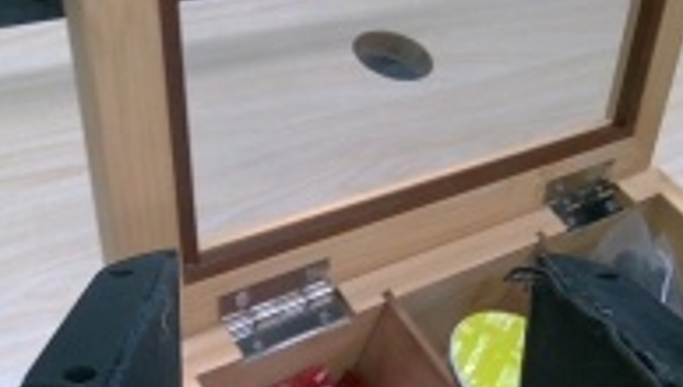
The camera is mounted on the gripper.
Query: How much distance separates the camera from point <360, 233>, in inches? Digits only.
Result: 9.4
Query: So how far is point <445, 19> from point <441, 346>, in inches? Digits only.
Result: 4.4
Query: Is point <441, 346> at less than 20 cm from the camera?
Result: no
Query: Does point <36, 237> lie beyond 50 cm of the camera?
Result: no
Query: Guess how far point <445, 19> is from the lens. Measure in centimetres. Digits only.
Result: 24.4
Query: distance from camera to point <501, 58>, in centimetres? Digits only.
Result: 26.4
